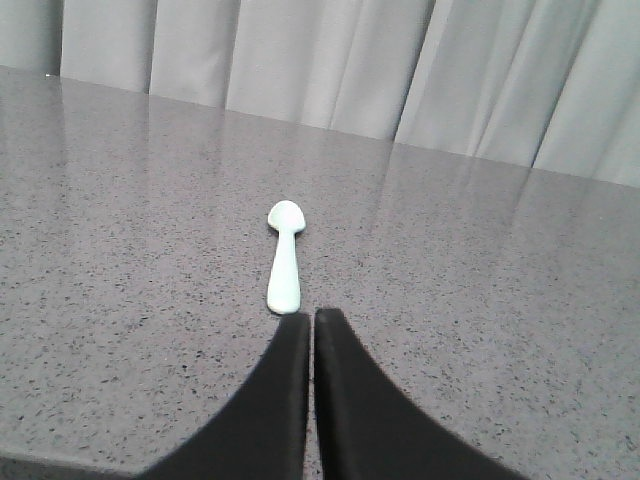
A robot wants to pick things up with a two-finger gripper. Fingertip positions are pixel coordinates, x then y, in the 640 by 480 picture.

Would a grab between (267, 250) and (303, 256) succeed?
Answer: Yes

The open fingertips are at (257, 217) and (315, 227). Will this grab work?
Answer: No

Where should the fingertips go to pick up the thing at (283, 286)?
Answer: [[262, 250], [307, 256]]

